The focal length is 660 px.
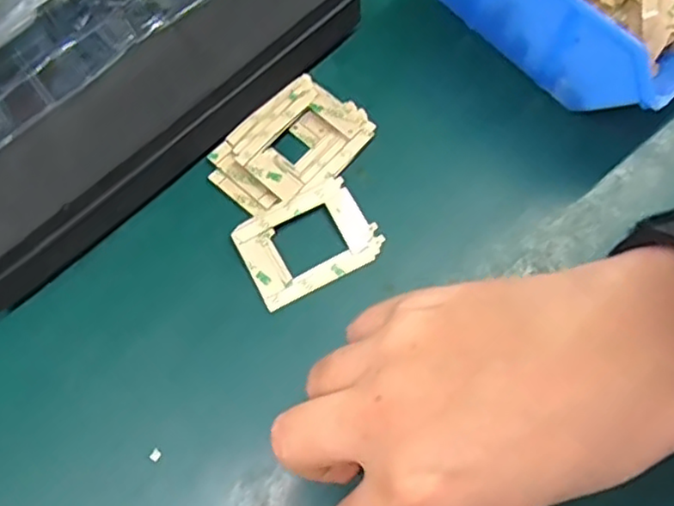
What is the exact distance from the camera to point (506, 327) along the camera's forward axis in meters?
0.195

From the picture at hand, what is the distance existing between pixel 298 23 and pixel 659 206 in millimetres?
184

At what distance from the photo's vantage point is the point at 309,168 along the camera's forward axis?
0.997 feet

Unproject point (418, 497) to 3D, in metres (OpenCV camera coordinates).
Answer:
(0.022, 0.068, 0.185)

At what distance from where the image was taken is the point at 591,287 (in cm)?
19.4

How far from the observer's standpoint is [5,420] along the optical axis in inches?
10.27

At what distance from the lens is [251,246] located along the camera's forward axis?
290 millimetres

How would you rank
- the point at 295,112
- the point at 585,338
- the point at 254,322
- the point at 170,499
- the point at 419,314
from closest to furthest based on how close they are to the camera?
the point at 585,338 < the point at 419,314 < the point at 170,499 < the point at 254,322 < the point at 295,112

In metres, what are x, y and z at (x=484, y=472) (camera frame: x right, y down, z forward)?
(0.040, 0.059, 0.182)

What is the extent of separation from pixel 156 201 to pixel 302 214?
0.068m

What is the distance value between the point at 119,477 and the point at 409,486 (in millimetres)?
130

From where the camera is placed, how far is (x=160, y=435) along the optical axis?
0.865 feet

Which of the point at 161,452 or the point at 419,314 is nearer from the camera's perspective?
the point at 419,314

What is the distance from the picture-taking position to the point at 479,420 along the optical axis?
7.25 inches

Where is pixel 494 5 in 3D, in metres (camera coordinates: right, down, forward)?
(0.073, -0.115, 0.312)

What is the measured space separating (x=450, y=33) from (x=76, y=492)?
27.6cm

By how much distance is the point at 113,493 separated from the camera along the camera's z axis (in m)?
0.254

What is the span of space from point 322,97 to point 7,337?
18.0 centimetres

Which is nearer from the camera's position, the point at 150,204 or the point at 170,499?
the point at 170,499

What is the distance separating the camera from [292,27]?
1.000 ft

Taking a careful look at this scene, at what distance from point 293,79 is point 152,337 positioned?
141 millimetres

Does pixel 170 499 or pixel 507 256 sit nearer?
pixel 170 499

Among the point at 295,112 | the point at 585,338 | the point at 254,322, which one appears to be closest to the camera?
the point at 585,338
